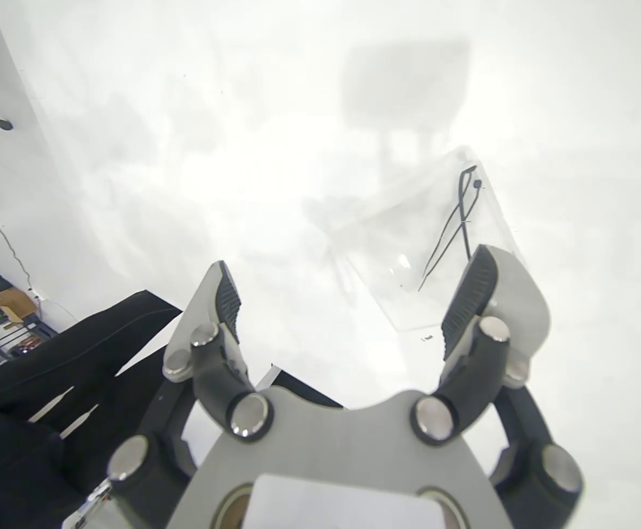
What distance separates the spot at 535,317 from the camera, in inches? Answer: 2.8 in
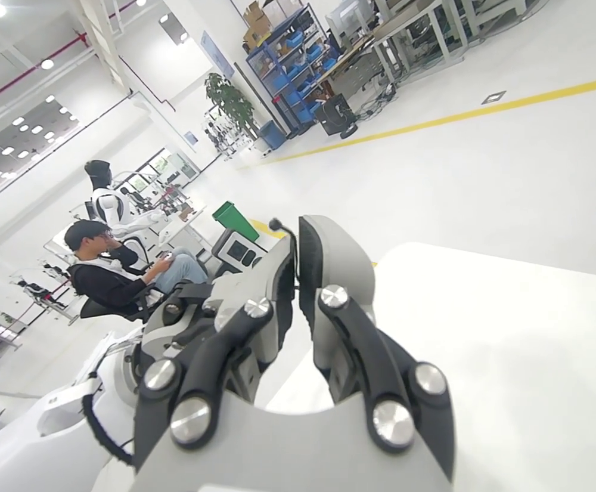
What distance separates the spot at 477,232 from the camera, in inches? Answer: 50.5 in
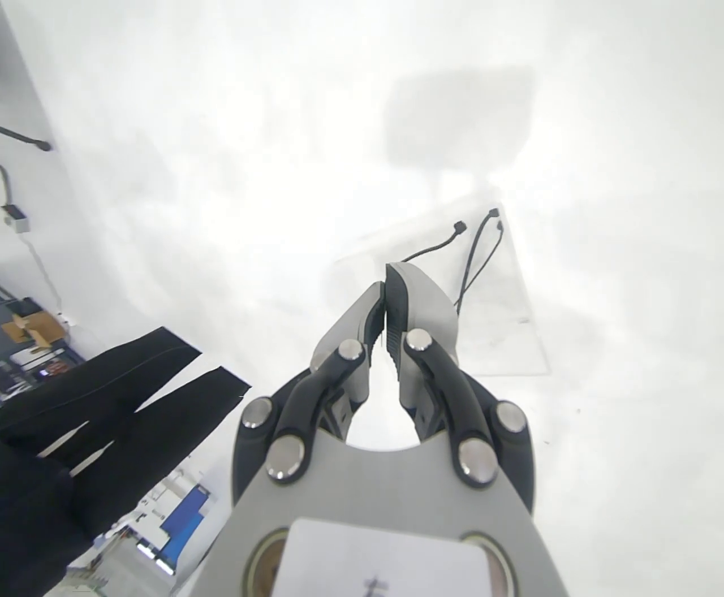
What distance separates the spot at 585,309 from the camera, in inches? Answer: 5.7 in
